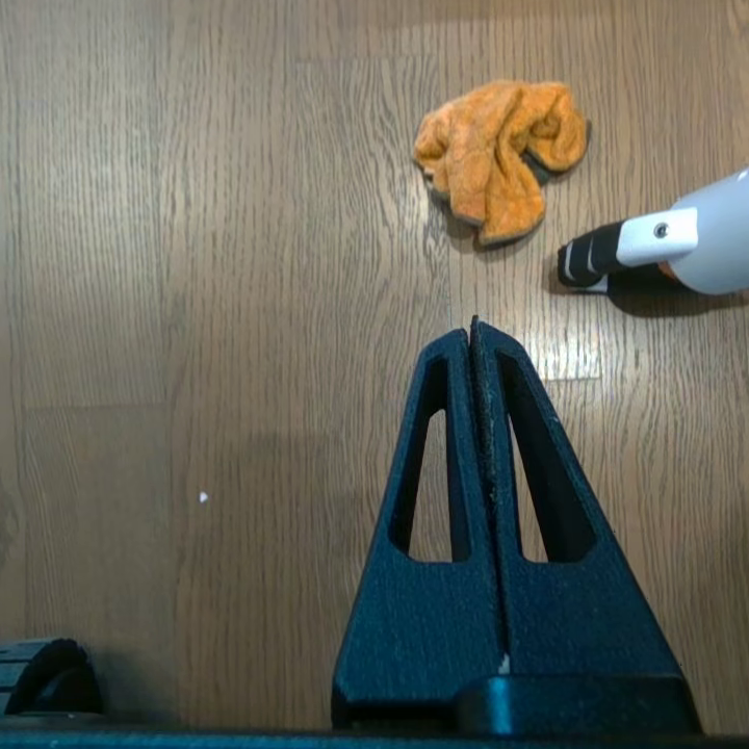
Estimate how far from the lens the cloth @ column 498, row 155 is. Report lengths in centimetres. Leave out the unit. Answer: 53.4
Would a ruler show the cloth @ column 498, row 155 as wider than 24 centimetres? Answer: No
